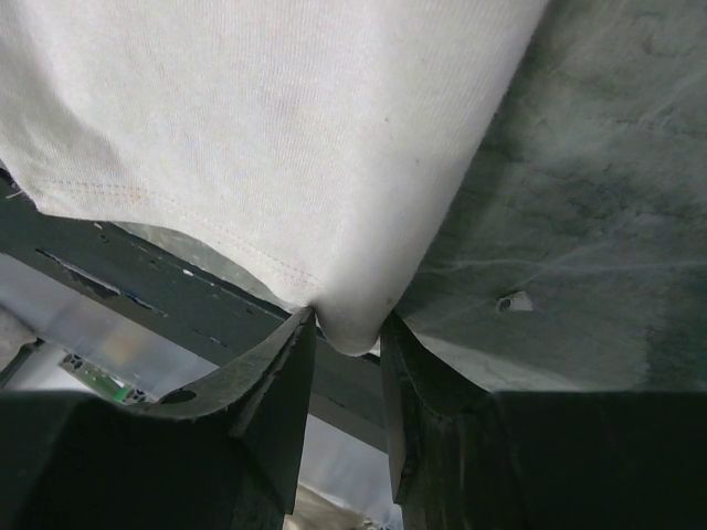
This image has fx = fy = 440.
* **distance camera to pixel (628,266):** 8.9 cm
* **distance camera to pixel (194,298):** 21.8 cm
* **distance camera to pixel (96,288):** 26.5 cm
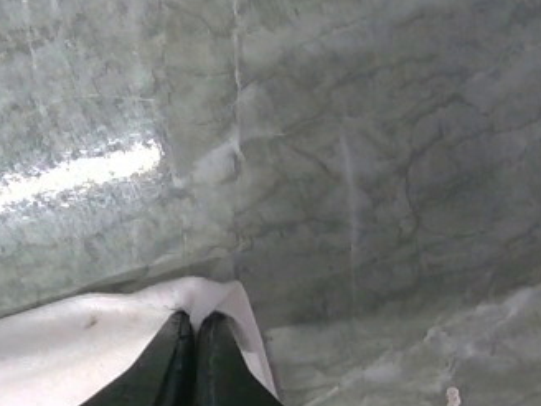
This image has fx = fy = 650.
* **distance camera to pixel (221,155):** 13.1 cm
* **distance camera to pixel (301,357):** 15.5 cm
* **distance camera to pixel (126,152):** 13.1 cm
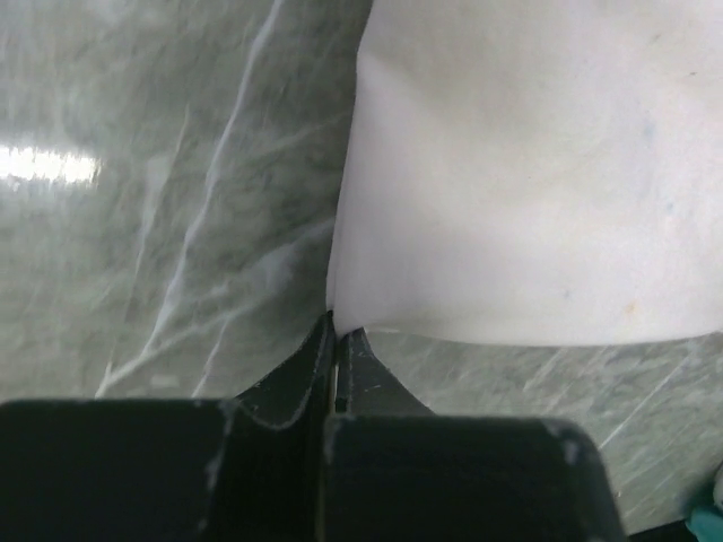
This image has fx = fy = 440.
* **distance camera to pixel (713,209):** 18.2 cm
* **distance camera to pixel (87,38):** 9.8 cm
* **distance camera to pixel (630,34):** 13.4 cm
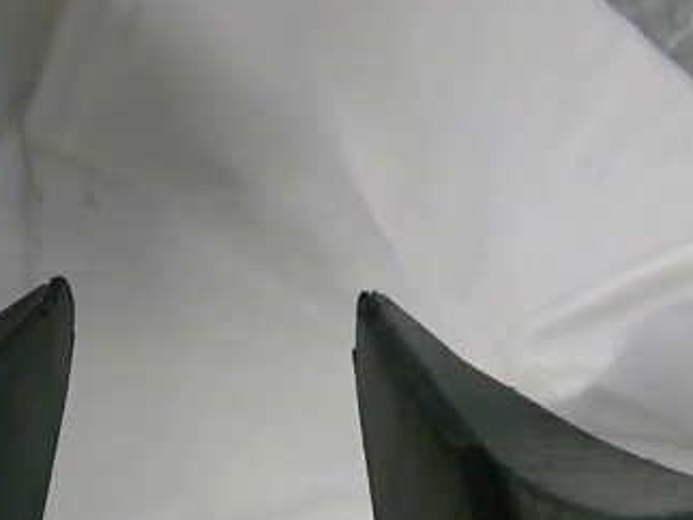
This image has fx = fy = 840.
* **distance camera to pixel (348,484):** 34.6 cm
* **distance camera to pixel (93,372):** 25.1 cm
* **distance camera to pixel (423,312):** 30.5 cm
